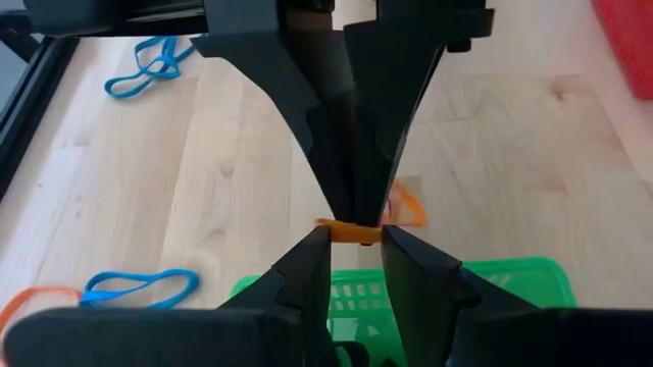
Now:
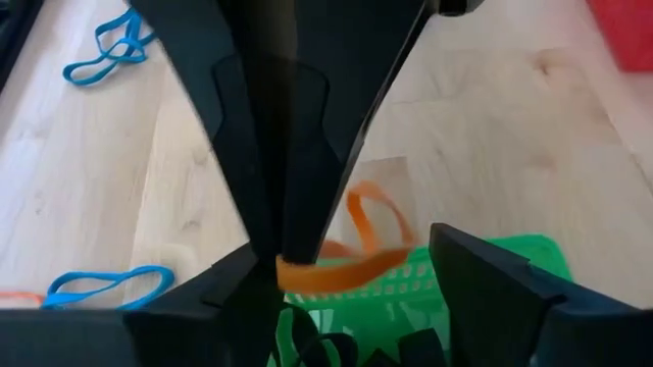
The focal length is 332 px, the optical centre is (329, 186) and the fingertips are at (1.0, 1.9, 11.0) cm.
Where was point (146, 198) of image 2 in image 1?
[176, 205]
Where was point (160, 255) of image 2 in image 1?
[187, 260]
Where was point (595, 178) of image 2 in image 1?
[608, 202]
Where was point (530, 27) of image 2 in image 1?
[545, 53]
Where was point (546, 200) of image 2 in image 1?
[556, 222]
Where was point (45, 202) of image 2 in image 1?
[84, 205]
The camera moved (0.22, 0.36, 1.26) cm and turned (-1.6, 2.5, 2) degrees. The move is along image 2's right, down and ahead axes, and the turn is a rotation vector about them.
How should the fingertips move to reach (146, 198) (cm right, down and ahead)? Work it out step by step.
In image 1: (176, 205)
Lens distortion: small
Without the rotation = (176, 205) rotated by (1.6, -2.5, -2) degrees = (159, 202)
Shift in x = 159 − 146 = 13 px
Pixels from centre = 159 − 329 = -170 px
Depth = (focal length × move right − pixels from centre × move ahead) / shift = (332 × 0.22 − (-170) × 1.26) / 13 = (73.04 − (-214.2)) / 13 = 287.24 / 13 = 22.1 cm
Right of the camera = (x − centre x) × depth / focal length = (146 − 329) × 22.1 / 332 = -12.2 cm
Down from the camera = (y − centre y) × depth / focal length = (198 − 186) × 22.1 / 332 = 0.8 cm
From the fingertips = (right, down, depth) − fingertips = (-12.2, 0.8, 22.1) − (1.0, 1.9, 11.0) = (-13.2, -1.1, 11.1) cm
Between the fingers? no
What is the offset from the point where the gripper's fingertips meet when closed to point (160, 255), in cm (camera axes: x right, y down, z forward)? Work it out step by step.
In image 1: (187, 260)
Lens distortion: small
Without the rotation = (187, 260) rotated by (1.6, -2.5, -2) degrees = (173, 257)
Shift in x = 173 − 160 = 13 px
Pixels from centre = 173 − 329 = -156 px
Depth = (focal length × move right − pixels from centre × move ahead) / shift = (332 × 0.22 − (-156) × 1.26) / 13 = (73.04 − (-196.56)) / 13 = 269.6 / 13 = 20.7 cm
Right of the camera = (x − centre x) × depth / focal length = (160 − 329) × 20.7 / 332 = -10.5 cm
Down from the camera = (y − centre y) × depth / focal length = (255 − 186) × 20.7 / 332 = 4.3 cm
From the fingertips = (right, down, depth) − fingertips = (-10.5, 4.3, 20.7) − (1.0, 1.9, 11.0) = (-11.5, 2.4, 9.7) cm
Between the fingers? no
